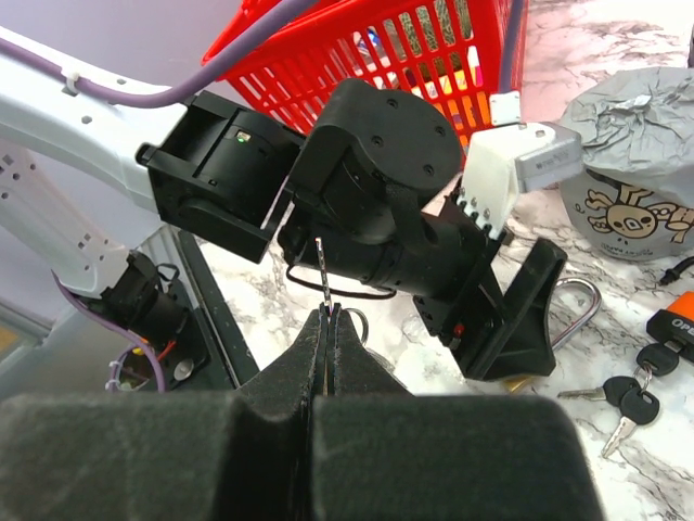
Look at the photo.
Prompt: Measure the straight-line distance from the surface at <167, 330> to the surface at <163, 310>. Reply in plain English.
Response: It's about 2.8 cm.

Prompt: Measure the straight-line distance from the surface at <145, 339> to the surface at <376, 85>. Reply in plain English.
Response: It's about 42.8 cm.

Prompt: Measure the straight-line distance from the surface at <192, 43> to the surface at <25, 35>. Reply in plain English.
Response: It's about 22.0 cm.

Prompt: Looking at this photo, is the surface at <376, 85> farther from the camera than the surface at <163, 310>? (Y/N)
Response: N

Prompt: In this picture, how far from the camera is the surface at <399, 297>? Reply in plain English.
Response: Close to 45.2 cm.

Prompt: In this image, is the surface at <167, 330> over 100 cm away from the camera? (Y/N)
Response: N

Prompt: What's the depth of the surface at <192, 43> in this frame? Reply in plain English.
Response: It's about 68.1 cm away.

